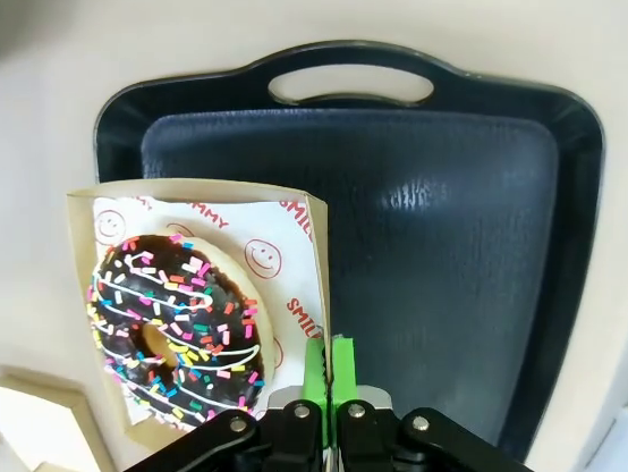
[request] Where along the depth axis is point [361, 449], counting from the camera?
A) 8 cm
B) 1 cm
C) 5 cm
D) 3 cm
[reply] A
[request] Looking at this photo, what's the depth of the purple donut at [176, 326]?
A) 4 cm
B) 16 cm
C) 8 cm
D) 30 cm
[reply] B
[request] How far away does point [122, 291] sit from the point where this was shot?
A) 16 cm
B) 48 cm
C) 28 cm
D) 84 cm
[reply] A
